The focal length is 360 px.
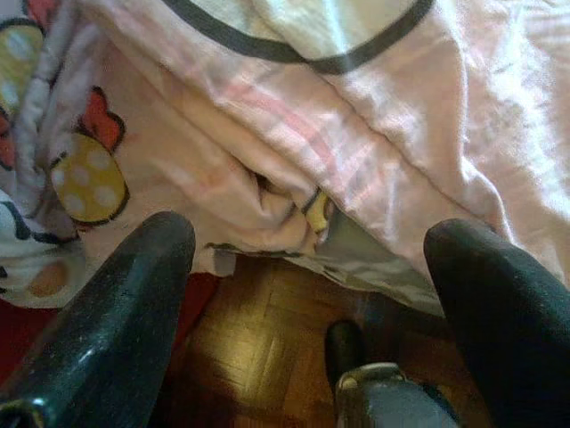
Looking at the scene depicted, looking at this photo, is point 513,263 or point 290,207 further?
point 290,207

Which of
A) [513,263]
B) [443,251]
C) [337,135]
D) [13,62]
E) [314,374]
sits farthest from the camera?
[314,374]

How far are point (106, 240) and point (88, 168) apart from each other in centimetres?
5.5

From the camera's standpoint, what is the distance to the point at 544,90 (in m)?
0.223

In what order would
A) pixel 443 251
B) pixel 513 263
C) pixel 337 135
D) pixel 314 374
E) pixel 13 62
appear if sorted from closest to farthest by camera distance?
pixel 513 263 → pixel 443 251 → pixel 337 135 → pixel 13 62 → pixel 314 374

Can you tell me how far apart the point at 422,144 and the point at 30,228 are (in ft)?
0.922

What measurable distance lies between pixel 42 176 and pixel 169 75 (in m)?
0.140

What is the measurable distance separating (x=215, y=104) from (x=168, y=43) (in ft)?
0.120

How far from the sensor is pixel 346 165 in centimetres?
21.6

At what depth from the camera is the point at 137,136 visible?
218 millimetres

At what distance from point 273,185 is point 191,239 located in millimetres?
129

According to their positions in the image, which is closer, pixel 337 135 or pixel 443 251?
pixel 443 251

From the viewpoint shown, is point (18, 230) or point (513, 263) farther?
point (18, 230)

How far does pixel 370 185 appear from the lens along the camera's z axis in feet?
0.738

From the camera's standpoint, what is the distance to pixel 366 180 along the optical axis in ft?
0.731

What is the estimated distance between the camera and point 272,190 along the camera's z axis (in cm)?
22.6

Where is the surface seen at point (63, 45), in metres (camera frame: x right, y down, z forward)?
(-0.151, -0.117, 0.243)

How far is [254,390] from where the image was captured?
63.9cm

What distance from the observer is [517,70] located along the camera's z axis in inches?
8.87

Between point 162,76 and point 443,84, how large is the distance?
0.163 m

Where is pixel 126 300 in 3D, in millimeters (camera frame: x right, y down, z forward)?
(-27, 15, 62)

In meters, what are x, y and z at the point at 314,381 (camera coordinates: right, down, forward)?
(0.055, 0.294, 0.629)

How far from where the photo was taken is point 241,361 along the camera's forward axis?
0.647 m
